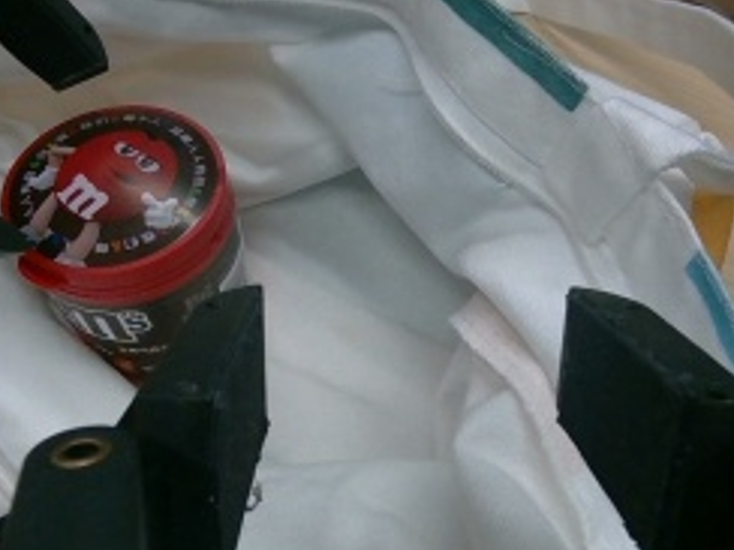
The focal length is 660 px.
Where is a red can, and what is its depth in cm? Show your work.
Pixel: (115, 196)
Endpoints: (50, 301), (209, 137)
Size in the image = √((209 − 50)² + (301 − 137)²) = 228 px
True size ≈ 6.6 cm
Distance from the camera = focal length × true size / size in the image = 660 × 6.6 / 228 = 19.1 cm
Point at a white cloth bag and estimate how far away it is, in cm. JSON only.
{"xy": [461, 178], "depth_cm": 20.1}
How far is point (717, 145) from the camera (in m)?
0.173
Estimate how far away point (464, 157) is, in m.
0.197
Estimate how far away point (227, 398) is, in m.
0.076
